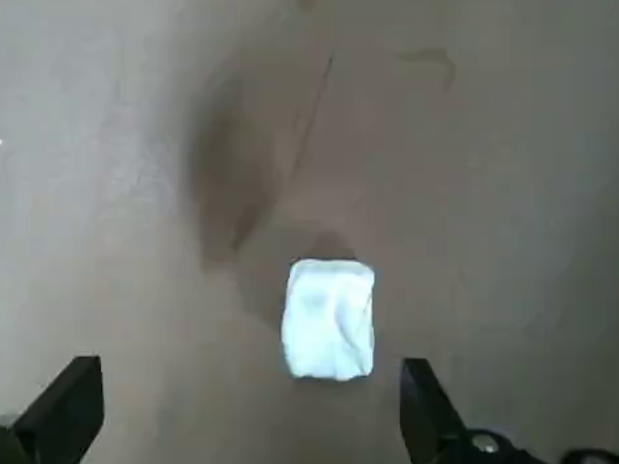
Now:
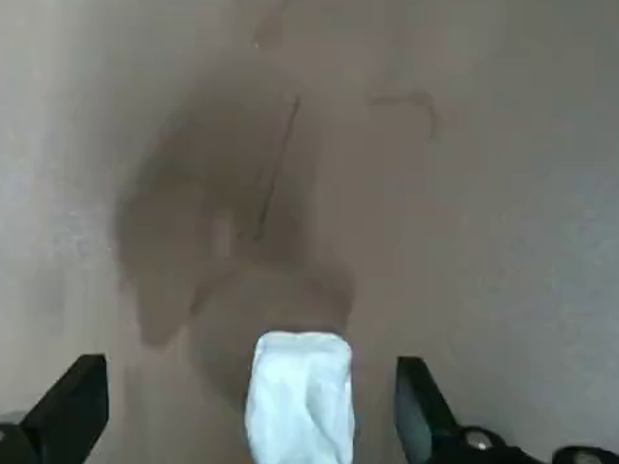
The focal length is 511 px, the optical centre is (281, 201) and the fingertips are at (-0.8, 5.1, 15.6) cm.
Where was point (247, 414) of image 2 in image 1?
[283, 325]
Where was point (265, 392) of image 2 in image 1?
[300, 308]
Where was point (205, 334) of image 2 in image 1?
[248, 261]
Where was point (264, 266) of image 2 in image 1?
[300, 199]
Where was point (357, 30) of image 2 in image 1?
out of view
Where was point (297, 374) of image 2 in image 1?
[328, 291]
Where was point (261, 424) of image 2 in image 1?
[296, 334]
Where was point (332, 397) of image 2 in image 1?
[357, 313]
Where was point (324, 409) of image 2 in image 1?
[350, 324]
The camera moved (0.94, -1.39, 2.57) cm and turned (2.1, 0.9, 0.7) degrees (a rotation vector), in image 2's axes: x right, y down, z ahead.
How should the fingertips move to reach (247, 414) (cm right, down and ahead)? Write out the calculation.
In image 1: (283, 325)
Lens distortion: small
Without the rotation = (283, 325) rotated by (-2.1, -0.9, -0.7) degrees = (277, 345)
Parallax in y = 345 - 414 = -69 px
Pixels from centre = 345 - 201 = 144 px
Depth = (focal length * move down - pixels from centre * move ahead) / parallax = (511 * (-1.39) - 144 * 2.57) / (-69) = (-710.29 - 370.08) / (-69) = -1080.37 / (-69) = 15.7 cm
Right of the camera = (x - centre x) * depth / focal length = (247 - 281) * 15.7 / 511 = -1.0 cm
Down from the camera = (y - centre y) * depth / focal length = (414 - 201) * 15.7 / 511 = 6.5 cm
Offset = (right, down, depth) - fingertips = (-1.0, 6.5, 15.7) - (-0.8, 5.1, 15.6) = (-0.2, 1.4, 0.1) cm
Between the fingers? maybe
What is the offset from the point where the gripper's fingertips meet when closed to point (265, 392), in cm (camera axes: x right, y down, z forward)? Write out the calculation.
In image 1: (300, 308)
Lens distortion: small
Without the rotation = (300, 308) rotated by (-2.1, -0.9, -0.7) degrees = (294, 327)
Parallax in y = 327 - 392 = -65 px
Pixels from centre = 327 - 201 = 126 px
Depth = (focal length * move down - pixels from centre * move ahead) / parallax = (511 * (-1.39) - 126 * 2.57) / (-65) = (-710.29 - 323.82) / (-65) = -1034.11 / (-65) = 15.9 cm
Right of the camera = (x - centre x) * depth / focal length = (265 - 281) * 15.9 / 511 = -0.5 cm
Down from the camera = (y - centre y) * depth / focal length = (392 - 201) * 15.9 / 511 = 5.9 cm
Offset = (right, down, depth) - fingertips = (-0.5, 5.9, 15.9) - (-0.8, 5.1, 15.6) = (0.3, 0.8, 0.3) cm
Between the fingers? yes
